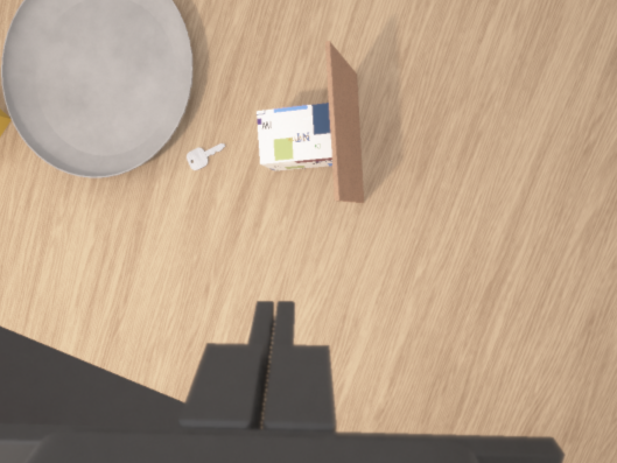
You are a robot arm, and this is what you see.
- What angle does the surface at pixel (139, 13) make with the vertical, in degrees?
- 89 deg
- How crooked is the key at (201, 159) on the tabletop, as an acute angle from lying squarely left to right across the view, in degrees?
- 24 deg
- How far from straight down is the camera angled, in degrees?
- 8 deg
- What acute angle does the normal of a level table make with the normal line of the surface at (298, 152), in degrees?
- 0 deg
